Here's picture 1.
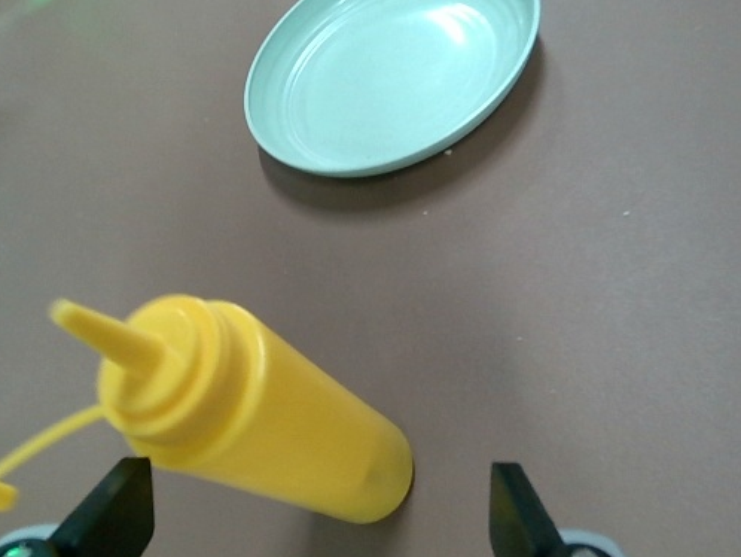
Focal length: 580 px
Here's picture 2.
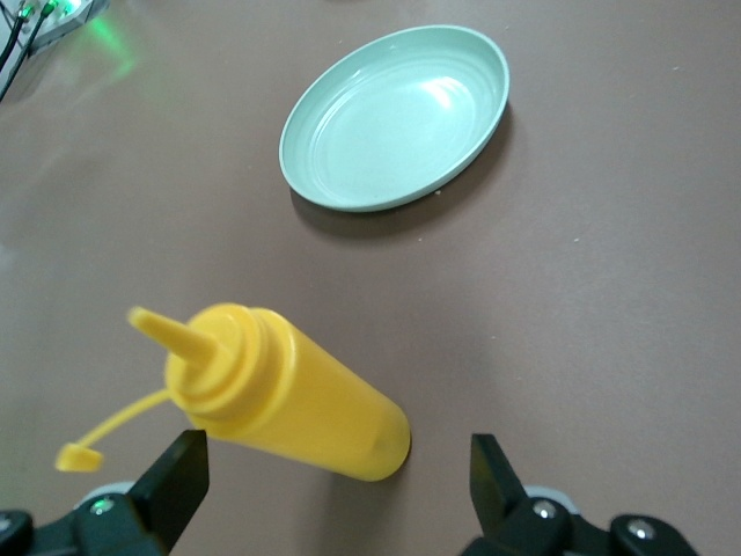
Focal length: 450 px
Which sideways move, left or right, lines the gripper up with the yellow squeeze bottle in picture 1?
left

